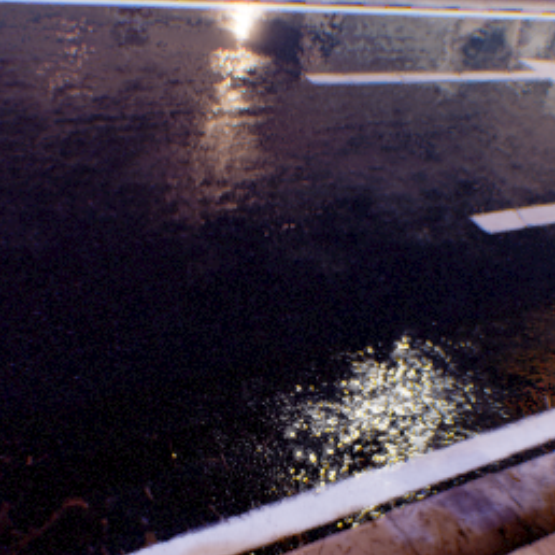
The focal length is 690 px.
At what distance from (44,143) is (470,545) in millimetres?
3271

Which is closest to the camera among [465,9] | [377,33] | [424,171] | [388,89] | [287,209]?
[287,209]

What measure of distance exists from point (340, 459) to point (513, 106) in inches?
183

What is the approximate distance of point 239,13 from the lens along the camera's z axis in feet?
22.6

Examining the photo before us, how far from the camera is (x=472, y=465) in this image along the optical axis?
278 centimetres

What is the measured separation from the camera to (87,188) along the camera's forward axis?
394cm

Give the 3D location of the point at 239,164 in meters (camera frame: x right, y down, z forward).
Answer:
(-0.24, -0.65, 4.53)

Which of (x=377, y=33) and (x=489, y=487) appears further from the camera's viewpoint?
(x=377, y=33)

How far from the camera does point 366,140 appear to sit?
5.21m

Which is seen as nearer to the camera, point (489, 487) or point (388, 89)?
point (489, 487)

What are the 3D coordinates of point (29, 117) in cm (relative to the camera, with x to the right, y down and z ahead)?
(-152, -92, 447)

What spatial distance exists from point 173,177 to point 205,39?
2.35 metres

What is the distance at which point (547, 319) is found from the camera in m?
3.80

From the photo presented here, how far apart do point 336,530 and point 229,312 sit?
1.25m

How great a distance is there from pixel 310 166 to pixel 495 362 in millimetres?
1916

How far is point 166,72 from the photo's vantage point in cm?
546

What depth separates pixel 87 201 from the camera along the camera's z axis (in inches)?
151

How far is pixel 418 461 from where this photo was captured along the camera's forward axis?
274cm

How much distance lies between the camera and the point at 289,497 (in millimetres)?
2456

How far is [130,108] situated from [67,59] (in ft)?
2.62

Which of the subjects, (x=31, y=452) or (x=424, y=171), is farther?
(x=424, y=171)

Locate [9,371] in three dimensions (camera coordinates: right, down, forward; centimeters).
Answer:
(-107, 39, 271)

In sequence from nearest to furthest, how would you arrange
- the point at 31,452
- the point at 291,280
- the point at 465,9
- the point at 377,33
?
the point at 31,452 < the point at 291,280 < the point at 377,33 < the point at 465,9
